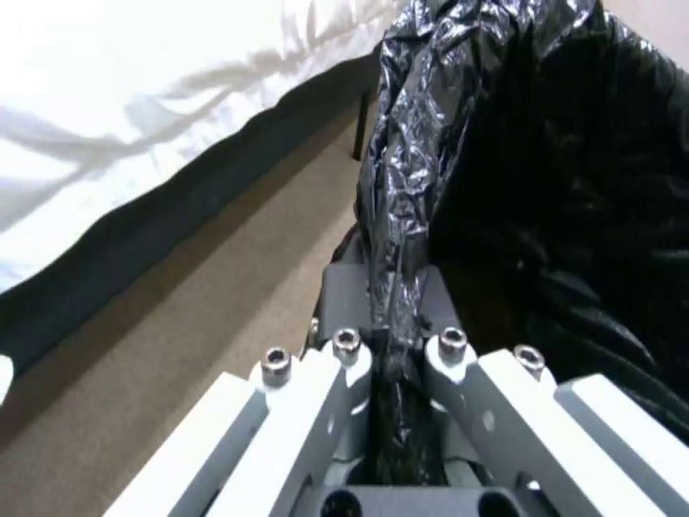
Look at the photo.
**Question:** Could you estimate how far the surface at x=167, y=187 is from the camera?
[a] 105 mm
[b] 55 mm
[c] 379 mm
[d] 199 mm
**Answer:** [c]

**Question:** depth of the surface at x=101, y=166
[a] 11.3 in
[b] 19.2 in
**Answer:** [a]

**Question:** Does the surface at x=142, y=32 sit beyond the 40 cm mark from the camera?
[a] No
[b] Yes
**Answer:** [a]

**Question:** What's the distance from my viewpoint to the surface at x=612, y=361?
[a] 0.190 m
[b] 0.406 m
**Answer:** [a]

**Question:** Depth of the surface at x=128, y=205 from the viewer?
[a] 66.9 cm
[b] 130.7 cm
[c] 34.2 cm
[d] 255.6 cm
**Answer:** [c]

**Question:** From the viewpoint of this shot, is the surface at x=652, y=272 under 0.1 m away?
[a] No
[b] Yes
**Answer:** [a]

